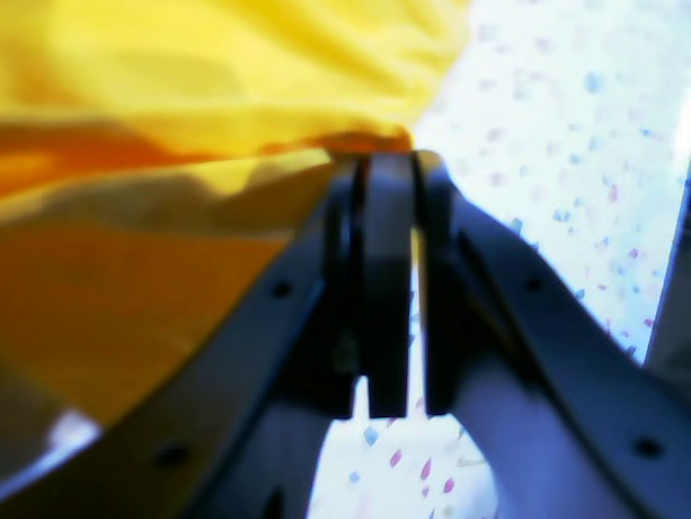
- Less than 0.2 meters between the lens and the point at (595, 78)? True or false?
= false
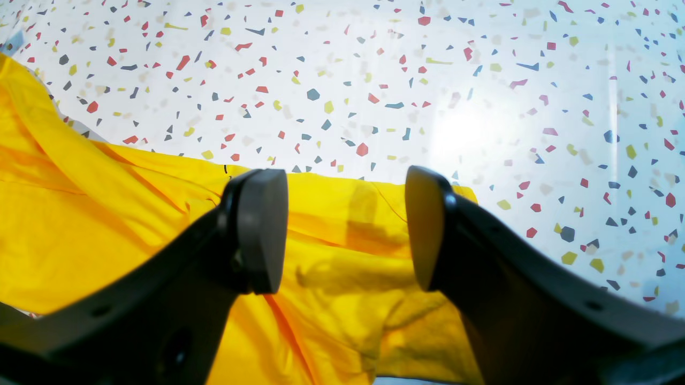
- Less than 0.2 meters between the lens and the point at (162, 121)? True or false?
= false
